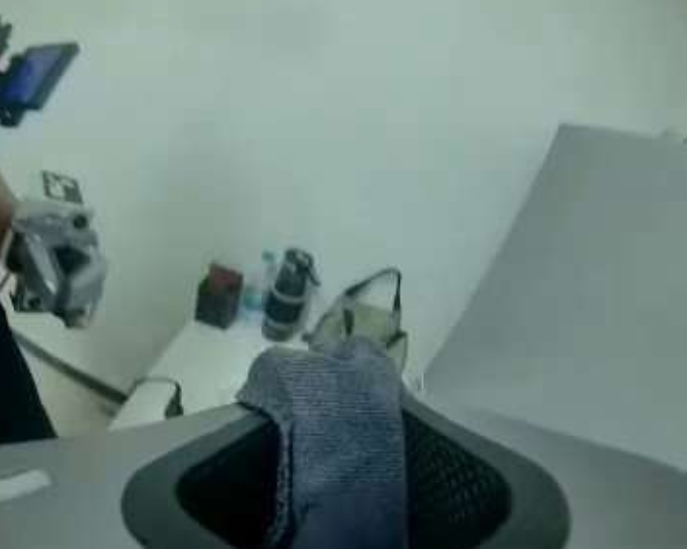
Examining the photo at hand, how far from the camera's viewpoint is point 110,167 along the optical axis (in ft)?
1.96

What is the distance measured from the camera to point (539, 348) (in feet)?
1.32

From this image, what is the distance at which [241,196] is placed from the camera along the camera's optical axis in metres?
0.62

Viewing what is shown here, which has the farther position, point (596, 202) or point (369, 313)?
point (369, 313)

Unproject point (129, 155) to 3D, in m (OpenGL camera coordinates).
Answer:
(-0.511, 0.276, -0.587)

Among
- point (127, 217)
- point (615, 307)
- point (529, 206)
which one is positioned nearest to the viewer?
point (615, 307)

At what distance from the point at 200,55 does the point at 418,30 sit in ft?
1.49

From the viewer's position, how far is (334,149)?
56.9 cm

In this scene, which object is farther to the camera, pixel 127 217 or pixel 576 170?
pixel 127 217

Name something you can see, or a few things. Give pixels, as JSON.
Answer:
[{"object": "cloth", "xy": [330, 477]}]

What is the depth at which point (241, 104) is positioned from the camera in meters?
0.54

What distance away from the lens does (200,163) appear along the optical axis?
59.1 cm

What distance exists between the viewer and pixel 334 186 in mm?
599

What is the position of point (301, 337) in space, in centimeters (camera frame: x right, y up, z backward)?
(-9.9, -14.7, -68.4)

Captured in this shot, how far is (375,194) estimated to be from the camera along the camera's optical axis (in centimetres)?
60.2

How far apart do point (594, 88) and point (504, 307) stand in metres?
0.55

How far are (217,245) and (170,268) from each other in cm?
15.4

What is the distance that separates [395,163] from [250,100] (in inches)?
12.83
